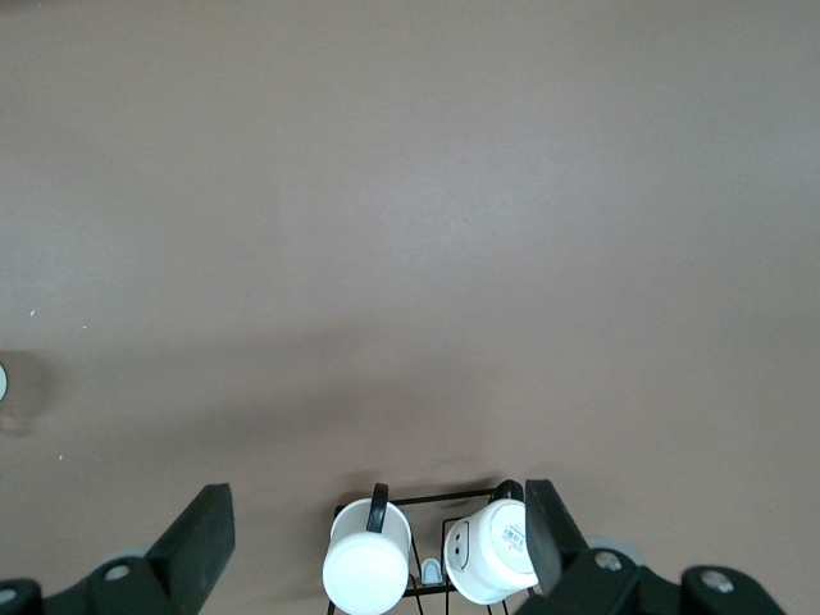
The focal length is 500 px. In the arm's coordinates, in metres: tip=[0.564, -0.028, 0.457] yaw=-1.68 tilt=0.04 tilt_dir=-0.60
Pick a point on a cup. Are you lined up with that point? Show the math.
Cup: pixel (365, 570)
Going straight down, the gripper lands at: (395, 326)
Offset right in the image ~ -0.031 m
Offset up in the image ~ -0.224 m
Image right, in the arm's axes = (cos(yaw), sin(yaw)) = (cos(-1.68), sin(-1.68)) = (-0.109, -0.994)
Image up, in the arm's axes = (-sin(yaw), cos(yaw)) = (0.994, -0.109)
Move = offset right * image right + offset up * image up = -0.031 * (-0.109, -0.994) + (-0.224) * (0.994, -0.109) = (-0.219, 0.055) m
Goal = tip + move = (0.564, -0.028) + (-0.219, 0.055) = (0.345, 0.027) m
Distance to move = sqrt((-0.219)**2 + 0.055**2) = 0.226 m
Lined up (within 0.02 m)? 0.226 >= 0.02, so no
